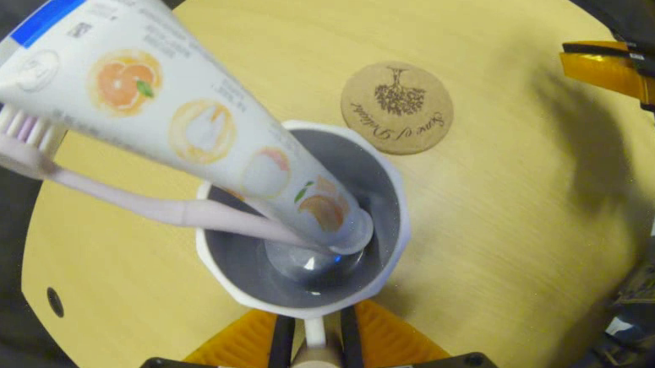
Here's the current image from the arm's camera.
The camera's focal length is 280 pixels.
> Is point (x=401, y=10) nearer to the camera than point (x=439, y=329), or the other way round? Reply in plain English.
That's point (x=439, y=329).
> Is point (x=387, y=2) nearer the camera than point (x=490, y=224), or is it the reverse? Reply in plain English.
The closer one is point (x=490, y=224).
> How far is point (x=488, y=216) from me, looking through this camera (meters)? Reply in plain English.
Depth: 0.166 m.
